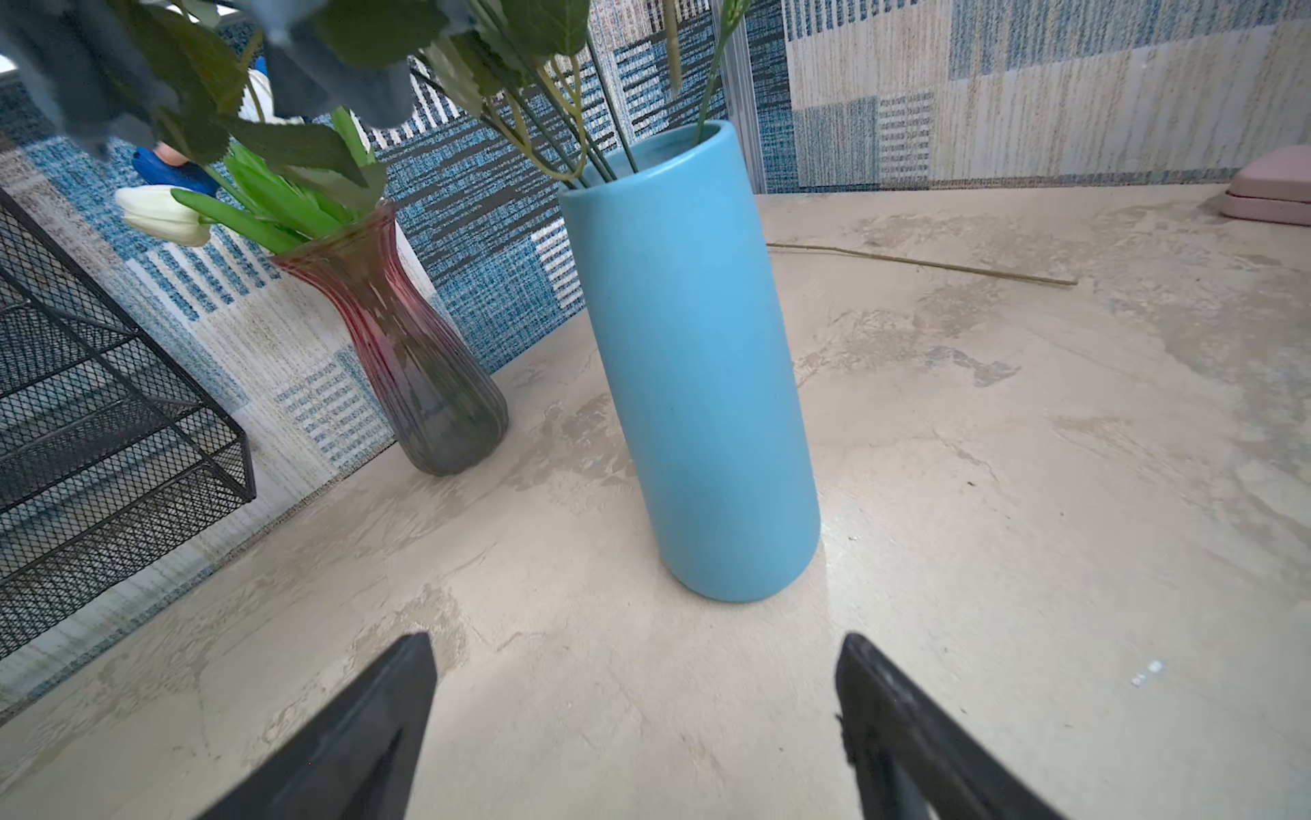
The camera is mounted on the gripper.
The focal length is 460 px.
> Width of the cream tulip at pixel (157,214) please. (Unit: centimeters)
Around 3.1 centimeters, I'd say.
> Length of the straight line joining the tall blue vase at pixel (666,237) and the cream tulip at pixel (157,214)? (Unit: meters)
I get 0.334 meters.
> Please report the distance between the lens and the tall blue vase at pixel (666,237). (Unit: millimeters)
About 158 millimeters from the camera.
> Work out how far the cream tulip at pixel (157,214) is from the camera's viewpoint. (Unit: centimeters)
28.4 centimeters.
